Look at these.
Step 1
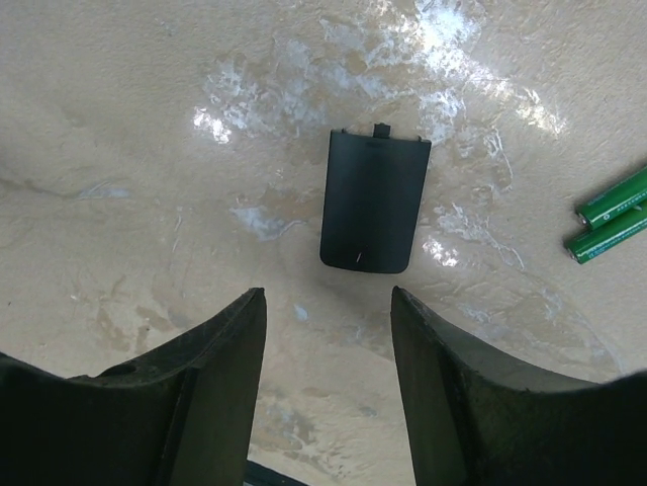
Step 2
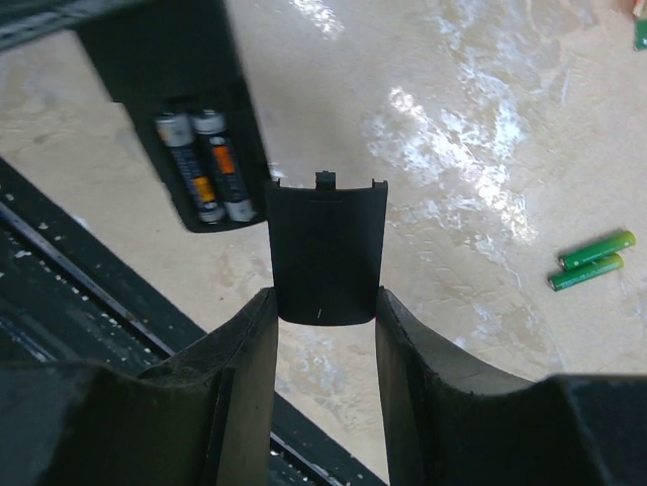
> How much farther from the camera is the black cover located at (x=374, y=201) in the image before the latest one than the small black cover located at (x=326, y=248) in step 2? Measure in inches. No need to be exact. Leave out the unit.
1
